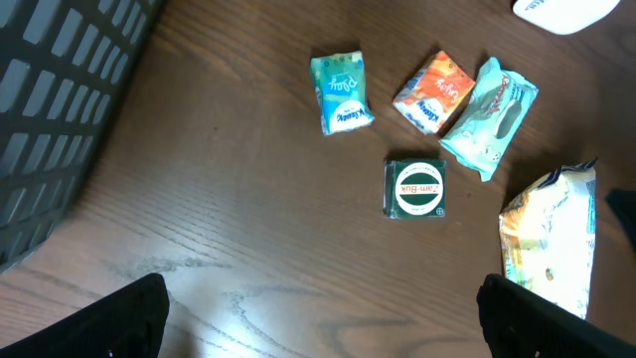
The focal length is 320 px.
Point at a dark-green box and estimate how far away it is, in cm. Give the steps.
Position in the image: (413, 175)
Opposite edges: (385, 188), (444, 188)
Apparent span = 444 − 385 = 59 px
Real span ≈ 6.6 cm
Distance = focal length × real span / apparent span = 320 × 6.6 / 59 = 35.8 cm
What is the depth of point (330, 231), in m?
0.354
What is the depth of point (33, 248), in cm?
25.0
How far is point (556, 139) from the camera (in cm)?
39.9
